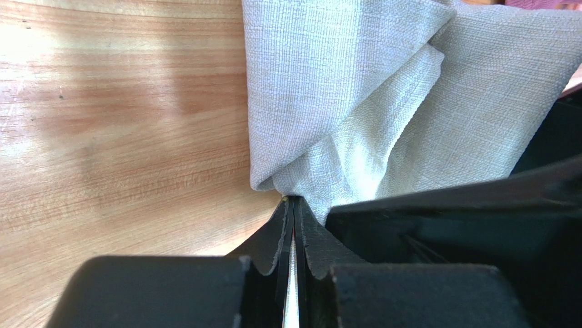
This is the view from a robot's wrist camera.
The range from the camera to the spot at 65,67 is 8.6 centimetres.
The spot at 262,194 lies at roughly 14.7 centimetres from the camera.
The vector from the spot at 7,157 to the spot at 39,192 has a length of 1.3 centimetres.
